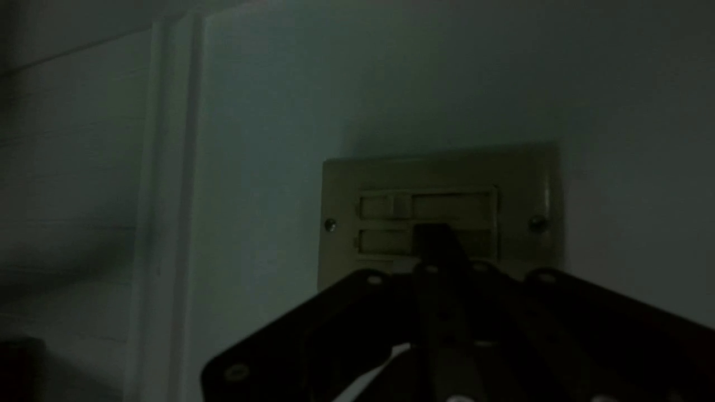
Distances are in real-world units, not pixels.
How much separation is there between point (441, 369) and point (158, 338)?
0.952ft

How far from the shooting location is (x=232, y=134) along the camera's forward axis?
298 millimetres

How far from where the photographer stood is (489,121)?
0.733 feet

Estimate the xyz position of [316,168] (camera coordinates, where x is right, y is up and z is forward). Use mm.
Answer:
(-28, 22, 266)

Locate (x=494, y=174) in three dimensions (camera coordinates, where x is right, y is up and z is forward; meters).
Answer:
(0.058, 0.012, 0.175)

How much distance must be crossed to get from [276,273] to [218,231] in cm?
6.0

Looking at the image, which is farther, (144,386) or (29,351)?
(29,351)

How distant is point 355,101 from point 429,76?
0.05 m

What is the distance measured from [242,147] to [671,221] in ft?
0.83

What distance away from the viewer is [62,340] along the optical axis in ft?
1.18

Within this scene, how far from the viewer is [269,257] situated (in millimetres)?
275

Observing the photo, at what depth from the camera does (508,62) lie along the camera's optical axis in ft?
0.73

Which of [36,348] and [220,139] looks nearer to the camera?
[220,139]

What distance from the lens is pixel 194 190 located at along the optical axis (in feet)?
1.02

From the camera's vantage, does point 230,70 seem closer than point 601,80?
No

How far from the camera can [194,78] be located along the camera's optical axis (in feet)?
1.04

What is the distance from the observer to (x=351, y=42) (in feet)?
0.86

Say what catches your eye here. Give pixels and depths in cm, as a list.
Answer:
- switch [441,205]: 18.1 cm
- wall [257,167]: 28.6 cm
